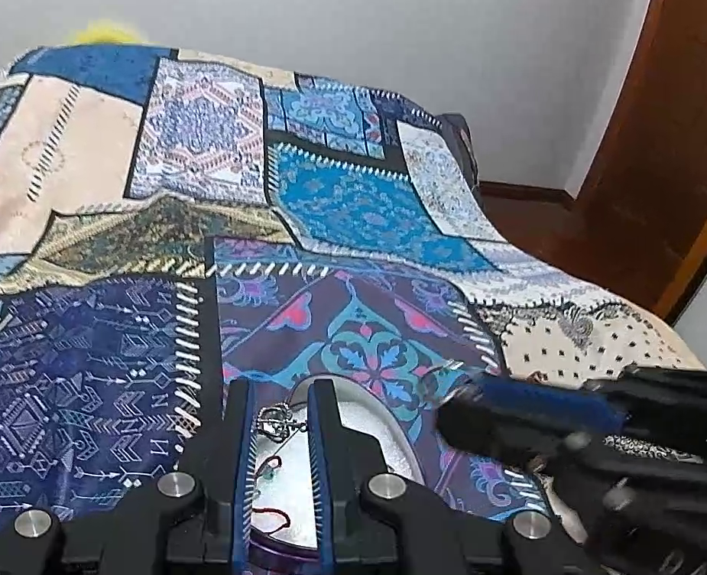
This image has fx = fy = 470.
So which is further, the spot at pixel x=391, y=173 or the spot at pixel x=510, y=157? Answer in a sentence.
Answer:
Between the spot at pixel x=391, y=173 and the spot at pixel x=510, y=157, the object deeper in the scene is the spot at pixel x=510, y=157.
Distance of the spot at pixel x=284, y=195 relative to the spot at pixel x=391, y=173 (millimetres)? Answer in a sentence.
Answer:
The spot at pixel x=391, y=173 and the spot at pixel x=284, y=195 are 199 mm apart.
Please report the distance between the lens and the spot at pixel x=284, y=195. [millimetres] Answer in a sentence.
Answer:
The spot at pixel x=284, y=195 sits 570 mm from the camera.
Can you measure the spot at pixel x=400, y=443 to the spot at pixel x=510, y=157 (millimetres)? Answer in a sentence.
Answer:
The Euclidean distance from the spot at pixel x=400, y=443 to the spot at pixel x=510, y=157 measures 1996 mm.
Do you think the spot at pixel x=665, y=194 or the spot at pixel x=400, y=443 is closer to the camera? Answer in a sentence.
Answer:
Looking at the spot at pixel x=665, y=194 and the spot at pixel x=400, y=443, the camera sits closer to the spot at pixel x=400, y=443.
Is the spot at pixel x=642, y=174 or the spot at pixel x=115, y=454 the nearer one? Answer in a sentence.
Answer:
Of the spot at pixel x=642, y=174 and the spot at pixel x=115, y=454, the shallower in depth is the spot at pixel x=115, y=454.
I'd like to know the distance between the spot at pixel x=642, y=174 and the spot at pixel x=115, y=454. [millimetres] Answer in a sentence.
Answer:
In the real scene, the spot at pixel x=642, y=174 and the spot at pixel x=115, y=454 are separated by 2196 mm, point to point.
